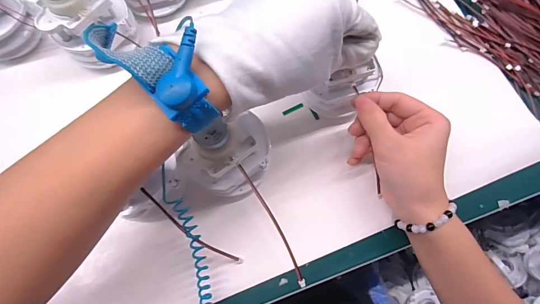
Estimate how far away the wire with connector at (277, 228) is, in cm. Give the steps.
Endpoints: (243, 168), (305, 286)
Physical size ≈ 10.0 cm
Size in the image = √((305 - 243)² + (286 - 168)²) = 133 px
Focal length ≈ 320 px
Depth = focal length · physical size / size in the image = 320 · 10.0 / 133 = 24.1 cm
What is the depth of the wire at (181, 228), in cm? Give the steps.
Endpoints: (140, 190), (241, 263)
Physical size ≈ 9.5 cm
Size in the image = √((241 - 140)² + (263 - 190)²) = 125 px
Depth = focal length · physical size / size in the image = 320 · 9.5 / 125 = 24.3 cm
